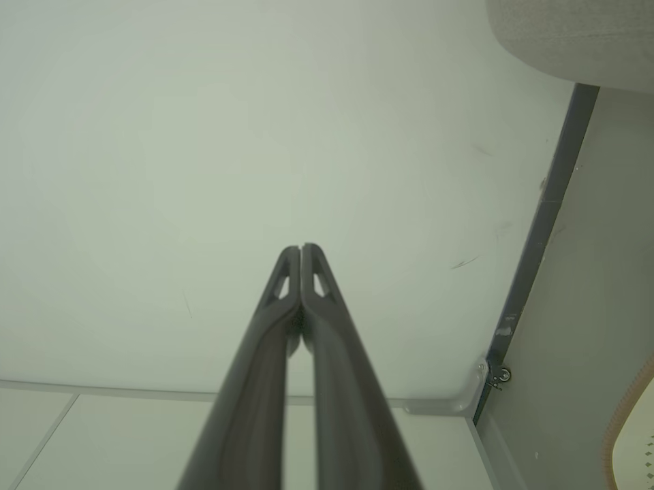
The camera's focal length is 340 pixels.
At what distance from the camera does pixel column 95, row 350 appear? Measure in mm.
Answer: approx. 833 mm
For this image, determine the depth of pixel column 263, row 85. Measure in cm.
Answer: approx. 66.9 cm
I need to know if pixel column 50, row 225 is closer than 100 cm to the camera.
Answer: yes
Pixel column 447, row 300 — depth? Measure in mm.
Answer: approx. 876 mm
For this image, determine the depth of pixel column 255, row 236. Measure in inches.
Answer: approx. 30.7 in
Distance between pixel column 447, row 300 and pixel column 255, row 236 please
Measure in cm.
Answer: approx. 50.5 cm
